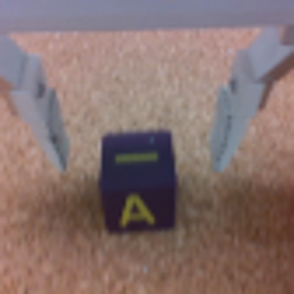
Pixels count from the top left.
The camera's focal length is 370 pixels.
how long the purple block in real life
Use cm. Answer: 4.5 centimeters
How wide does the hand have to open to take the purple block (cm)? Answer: 3.0 centimeters
